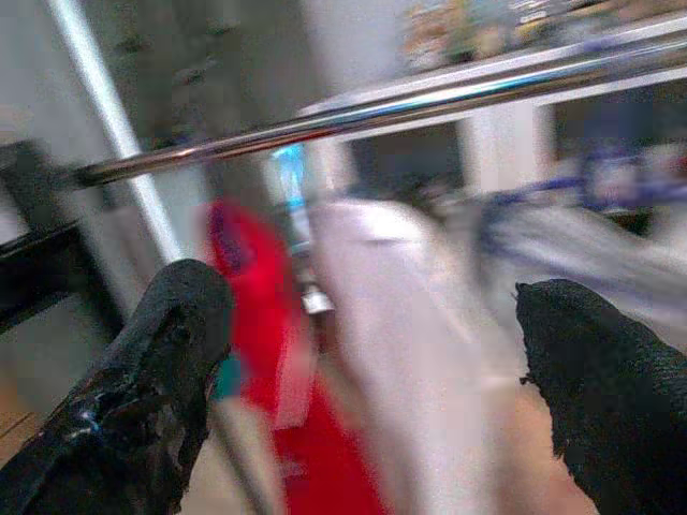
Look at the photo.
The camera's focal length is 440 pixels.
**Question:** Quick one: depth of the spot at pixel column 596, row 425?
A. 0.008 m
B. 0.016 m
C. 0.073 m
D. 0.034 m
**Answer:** C.

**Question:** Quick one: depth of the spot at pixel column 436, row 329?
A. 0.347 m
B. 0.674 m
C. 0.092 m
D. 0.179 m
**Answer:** A.

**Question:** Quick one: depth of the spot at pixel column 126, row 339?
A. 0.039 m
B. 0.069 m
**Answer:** B.

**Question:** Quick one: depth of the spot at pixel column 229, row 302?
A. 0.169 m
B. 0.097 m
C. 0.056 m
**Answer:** B.

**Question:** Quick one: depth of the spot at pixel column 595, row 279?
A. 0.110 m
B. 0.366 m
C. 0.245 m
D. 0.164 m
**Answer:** B.

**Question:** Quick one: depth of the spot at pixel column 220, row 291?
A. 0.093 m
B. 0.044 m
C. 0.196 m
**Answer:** A.

